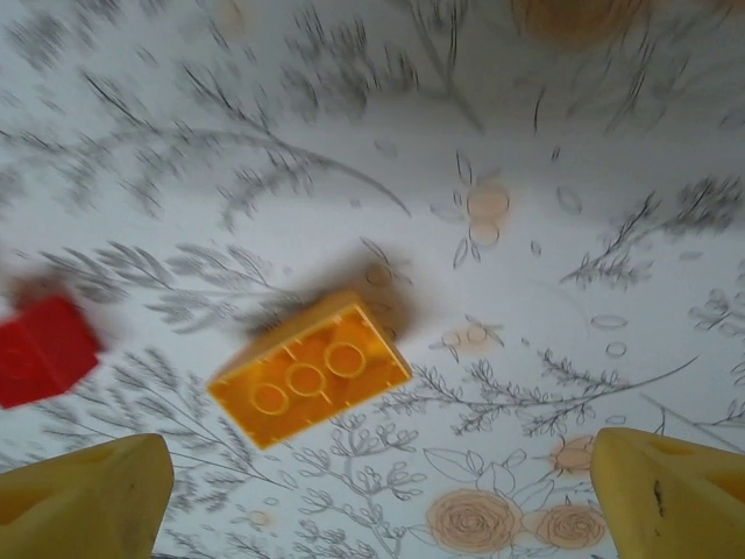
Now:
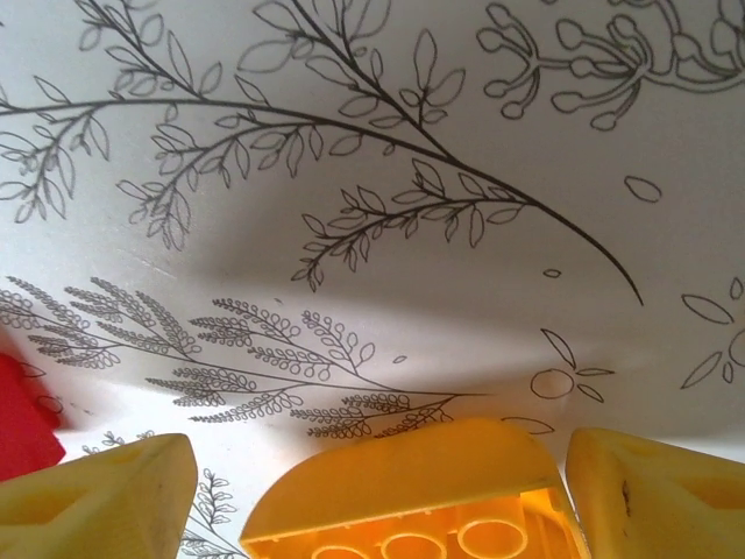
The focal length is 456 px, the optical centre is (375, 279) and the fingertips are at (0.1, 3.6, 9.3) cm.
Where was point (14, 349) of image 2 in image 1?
[68, 296]
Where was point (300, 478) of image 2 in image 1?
[240, 354]
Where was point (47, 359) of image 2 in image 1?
[87, 300]
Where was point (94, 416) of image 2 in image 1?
[117, 339]
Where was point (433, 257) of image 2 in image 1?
[291, 204]
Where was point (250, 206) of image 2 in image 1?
[190, 187]
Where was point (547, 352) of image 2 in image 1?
[367, 252]
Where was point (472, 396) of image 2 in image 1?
[333, 288]
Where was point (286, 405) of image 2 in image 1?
[228, 312]
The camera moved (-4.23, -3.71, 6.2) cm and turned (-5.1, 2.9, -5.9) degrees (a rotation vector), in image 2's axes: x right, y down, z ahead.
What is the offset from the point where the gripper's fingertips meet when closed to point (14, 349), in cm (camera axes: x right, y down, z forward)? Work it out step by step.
Same point in image 1: (68, 296)
Lens distortion: small
With the camera's turn undone = (68, 296) rotated by (5.1, -2.9, 5.9) degrees = (34, 221)
Parallax in y = 221 - 349 = -128 px
Pixels from centre = 221 - 279 = -58 px
Depth = (focal length * move down - pixels from centre * move ahead) / parallax = (456 * (-3.71) - (-58) * 6.2) / (-128) = (-1691.76 - (-359.6)) / (-128) = -1332.16 / (-128) = 10.4 cm
Right of the camera: about -8.4 cm
Down from the camera: about 1.6 cm
Offset = (right, down, depth) - fingertips = (-8.4, 1.6, 10.4) - (0.1, 3.6, 9.3) = (-8.5, -2.0, 1.1) cm
Between the fingers? no
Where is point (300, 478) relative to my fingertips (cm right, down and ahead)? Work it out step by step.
Same point in image 1: (240, 354)
Lens distortion: small
With the camera's turn undone = (240, 354) rotated by (5.1, -2.9, 5.9) degrees = (211, 298)
Parallax in y = 298 - 478 = -180 px
Pixels from centre = 298 - 279 = 19 px
Depth = (focal length * move down - pixels from centre * move ahead) / parallax = (456 * (-3.71) - 19 * 6.2) / (-180) = (-1691.76 - 117.8) / (-180) = -1809.56 / (-180) = 10.1 cm
Right of the camera = (x - centre x) * depth / focal length = (300 - 375) * 10.1 / 456 = -1.7 cm
Down from the camera = (y - centre y) * depth / focal length = (478 - 279) * 10.1 / 456 = 4.4 cm
Offset = (right, down, depth) - fingertips = (-1.7, 4.4, 10.1) - (0.1, 3.6, 9.3) = (-1.8, 0.8, 0.8) cm
Between the fingers? maybe
